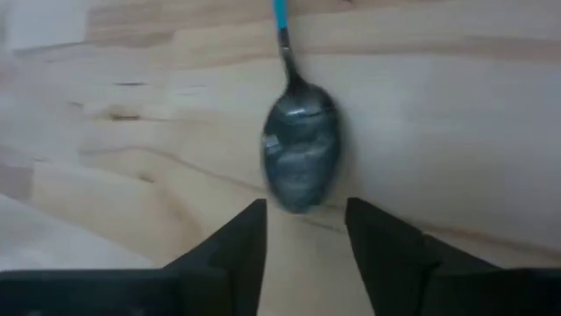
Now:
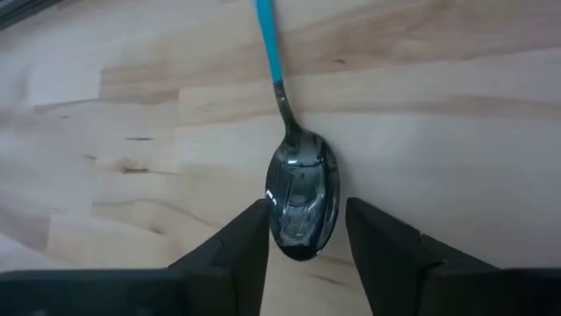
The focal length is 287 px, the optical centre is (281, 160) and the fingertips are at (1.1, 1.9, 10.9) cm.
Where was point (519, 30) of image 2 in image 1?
out of view
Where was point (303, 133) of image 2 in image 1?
[305, 86]
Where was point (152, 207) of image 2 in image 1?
[141, 155]
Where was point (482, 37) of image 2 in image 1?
out of view
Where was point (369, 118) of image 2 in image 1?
[374, 62]
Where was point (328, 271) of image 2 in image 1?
[323, 217]
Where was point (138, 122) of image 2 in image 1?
[128, 66]
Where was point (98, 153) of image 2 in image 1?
[85, 100]
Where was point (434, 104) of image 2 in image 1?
[444, 47]
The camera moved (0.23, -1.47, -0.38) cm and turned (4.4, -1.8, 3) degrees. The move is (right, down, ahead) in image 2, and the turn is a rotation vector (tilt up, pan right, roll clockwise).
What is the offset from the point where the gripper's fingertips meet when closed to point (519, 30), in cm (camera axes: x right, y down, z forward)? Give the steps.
In image 1: out of view, so can't triangulate
Estimated depth ~ 9.1 cm
Right of the camera = (x - centre x) * depth / focal length = (519 - 281) * 9.1 / 287 = 7.5 cm
Down from the camera = (y - centre y) * depth / focal length = (30 - 160) * 9.1 / 287 = -4.1 cm
Offset = (right, down, depth) - fingertips = (7.5, -4.1, 9.1) - (1.1, 1.9, 10.9) = (6.4, -6.0, -1.8) cm
Between the fingers? no
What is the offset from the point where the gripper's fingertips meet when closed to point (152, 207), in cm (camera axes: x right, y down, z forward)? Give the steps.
In image 1: (141, 155)
Lens distortion: small
With the camera's turn undone = (141, 155) rotated by (-4.4, 1.8, -3) degrees = (152, 184)
Shift in y = 184 - 207 = -23 px
Pixels from centre = 184 - 160 = 24 px
Depth = (focal length * move down - pixels from centre * move ahead) / shift = (287 * (-1.47) - 24 * (-0.38)) / (-23) = (-421.89 - (-9.12)) / (-23) = -412.77 / (-23) = 17.9 cm
Right of the camera = (x - centre x) * depth / focal length = (152 - 281) * 17.9 / 287 = -8.0 cm
Down from the camera = (y - centre y) * depth / focal length = (207 - 160) * 17.9 / 287 = 2.9 cm
Offset = (right, down, depth) - fingertips = (-8.0, 2.9, 17.9) - (1.1, 1.9, 10.9) = (-9.1, 1.0, 7.0) cm
Between the fingers? no
